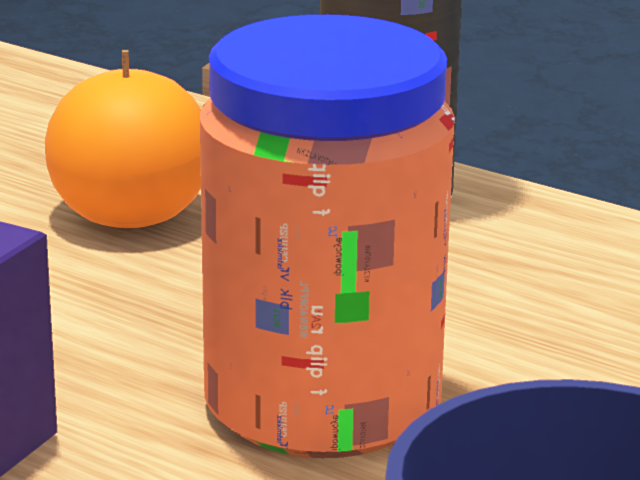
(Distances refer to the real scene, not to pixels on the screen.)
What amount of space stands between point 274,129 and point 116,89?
0.588ft

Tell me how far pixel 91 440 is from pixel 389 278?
109 millimetres

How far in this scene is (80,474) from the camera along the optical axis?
559mm

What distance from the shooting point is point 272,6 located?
3895mm

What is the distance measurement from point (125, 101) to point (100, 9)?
127.09 inches

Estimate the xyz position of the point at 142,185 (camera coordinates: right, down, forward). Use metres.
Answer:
(-0.064, -0.020, 0.685)

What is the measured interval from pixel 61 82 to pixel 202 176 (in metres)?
0.316

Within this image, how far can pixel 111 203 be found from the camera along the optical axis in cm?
68.8

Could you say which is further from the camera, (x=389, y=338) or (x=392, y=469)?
(x=389, y=338)

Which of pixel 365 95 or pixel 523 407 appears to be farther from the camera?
pixel 365 95

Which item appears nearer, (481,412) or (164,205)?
(481,412)

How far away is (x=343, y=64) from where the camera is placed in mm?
536

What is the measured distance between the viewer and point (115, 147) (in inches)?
26.77

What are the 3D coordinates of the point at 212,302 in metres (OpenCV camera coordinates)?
(-0.032, 0.019, 0.563)

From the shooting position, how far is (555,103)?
3414mm

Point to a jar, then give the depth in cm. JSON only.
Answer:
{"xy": [325, 232], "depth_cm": 53.0}

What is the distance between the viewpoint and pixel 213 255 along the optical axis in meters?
0.555

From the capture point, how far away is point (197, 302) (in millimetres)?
660
